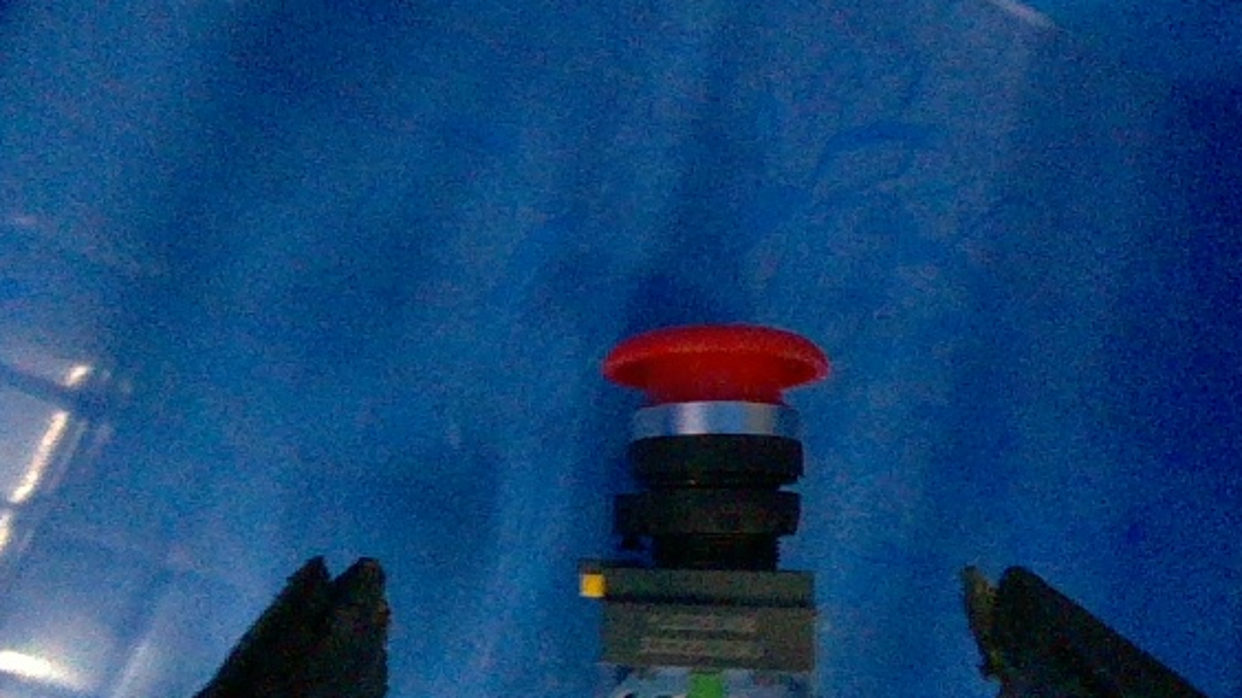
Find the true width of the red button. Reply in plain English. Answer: The red button: about 0.013 m.
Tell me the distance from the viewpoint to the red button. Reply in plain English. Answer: Approximately 0.155 m.
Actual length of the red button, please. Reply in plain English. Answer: Somewhere around 0.041 m.
